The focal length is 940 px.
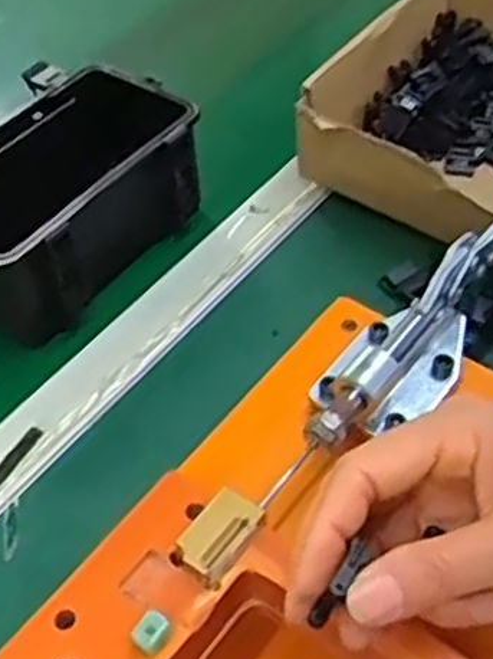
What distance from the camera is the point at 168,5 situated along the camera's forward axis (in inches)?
85.98

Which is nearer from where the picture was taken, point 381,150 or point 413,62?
point 381,150

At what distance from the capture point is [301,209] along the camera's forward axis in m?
0.619

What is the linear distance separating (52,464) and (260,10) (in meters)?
1.941

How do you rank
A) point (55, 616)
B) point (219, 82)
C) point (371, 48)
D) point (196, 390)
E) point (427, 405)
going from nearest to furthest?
point (55, 616), point (427, 405), point (196, 390), point (371, 48), point (219, 82)

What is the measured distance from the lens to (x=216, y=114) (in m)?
2.525

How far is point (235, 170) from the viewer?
2629 mm

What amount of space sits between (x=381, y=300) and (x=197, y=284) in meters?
0.114

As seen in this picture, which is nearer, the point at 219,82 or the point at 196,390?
the point at 196,390

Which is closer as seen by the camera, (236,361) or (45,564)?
(45,564)

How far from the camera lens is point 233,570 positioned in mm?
344

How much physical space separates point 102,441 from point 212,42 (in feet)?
6.422

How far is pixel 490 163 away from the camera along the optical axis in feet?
2.098

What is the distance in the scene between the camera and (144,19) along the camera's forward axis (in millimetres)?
2184

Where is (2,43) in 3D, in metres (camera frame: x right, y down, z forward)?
(-0.510, -0.597, 1.966)

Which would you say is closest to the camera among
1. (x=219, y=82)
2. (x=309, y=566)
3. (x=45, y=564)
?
(x=309, y=566)

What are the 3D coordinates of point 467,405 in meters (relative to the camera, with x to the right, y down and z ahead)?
(0.076, 0.026, 0.318)

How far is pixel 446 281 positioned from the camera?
16.61 inches

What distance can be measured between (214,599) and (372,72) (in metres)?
0.425

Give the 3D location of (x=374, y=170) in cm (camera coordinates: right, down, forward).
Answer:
(7.9, -9.8, 56.7)

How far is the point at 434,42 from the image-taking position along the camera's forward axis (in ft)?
2.249

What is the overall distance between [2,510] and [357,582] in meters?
0.252

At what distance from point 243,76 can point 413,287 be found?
6.399ft
